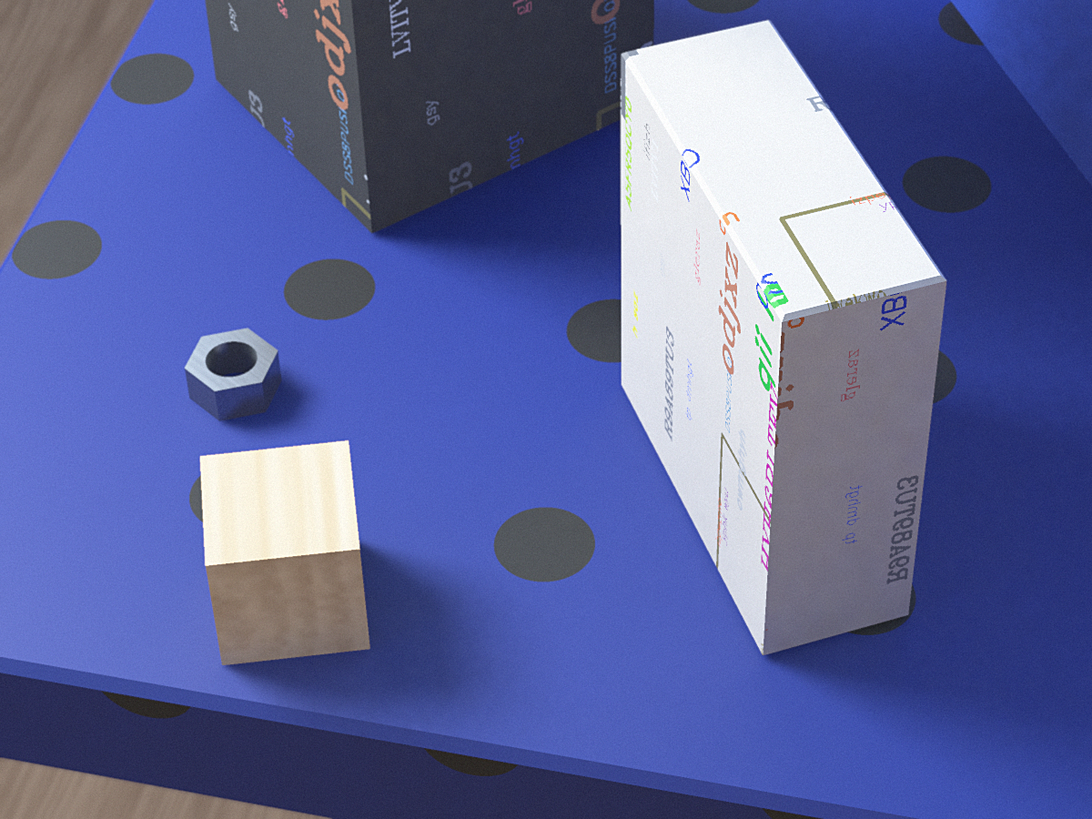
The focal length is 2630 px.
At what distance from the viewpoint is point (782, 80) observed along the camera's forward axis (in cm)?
45.4

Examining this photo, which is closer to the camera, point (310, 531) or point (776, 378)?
point (776, 378)

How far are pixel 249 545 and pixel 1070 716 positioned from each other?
14.6cm

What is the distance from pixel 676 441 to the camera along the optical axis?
489 mm

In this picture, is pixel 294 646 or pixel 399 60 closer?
pixel 294 646

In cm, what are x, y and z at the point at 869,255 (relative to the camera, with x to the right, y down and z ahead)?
(5.2, -2.5, 42.1)

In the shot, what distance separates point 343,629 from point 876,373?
10.8cm

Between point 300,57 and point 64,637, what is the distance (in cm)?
13.8

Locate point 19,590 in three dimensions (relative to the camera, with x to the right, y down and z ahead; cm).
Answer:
(-9.7, 3.3, 48.4)

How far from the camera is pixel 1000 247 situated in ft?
1.79

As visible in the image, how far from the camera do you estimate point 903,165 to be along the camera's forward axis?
0.57m

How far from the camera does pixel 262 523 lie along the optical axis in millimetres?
459

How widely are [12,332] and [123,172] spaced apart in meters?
0.05

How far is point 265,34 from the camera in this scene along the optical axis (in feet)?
1.82

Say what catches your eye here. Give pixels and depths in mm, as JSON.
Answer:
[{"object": "box", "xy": [775, 333], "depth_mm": 416}, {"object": "block", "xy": [283, 552], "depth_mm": 454}]

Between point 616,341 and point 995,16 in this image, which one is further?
point 995,16

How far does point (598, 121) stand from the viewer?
574mm

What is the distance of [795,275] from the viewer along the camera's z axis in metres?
0.42
